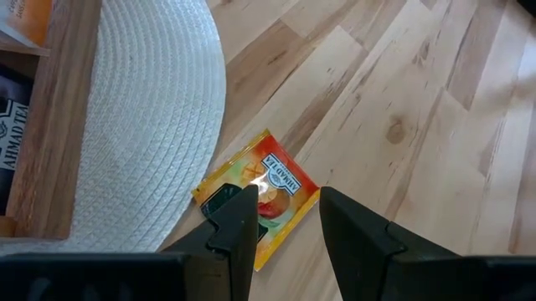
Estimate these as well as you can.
Keeping the gripper fixed, to line up with it the brown wooden box at column 38, row 217 would have to be pushed in this view to the right.
Side of the orange-yellow tea sachet at column 261, row 166 the gripper is on (as seen in the image): right
Along the image's vertical axis, the brown wooden box at column 38, row 217 is displaced from the orange-yellow tea sachet at column 261, row 166 in this direction: down.
the orange-yellow tea sachet at column 261, row 166 is the destination; in depth from the camera, the brown wooden box at column 38, row 217 goes farther
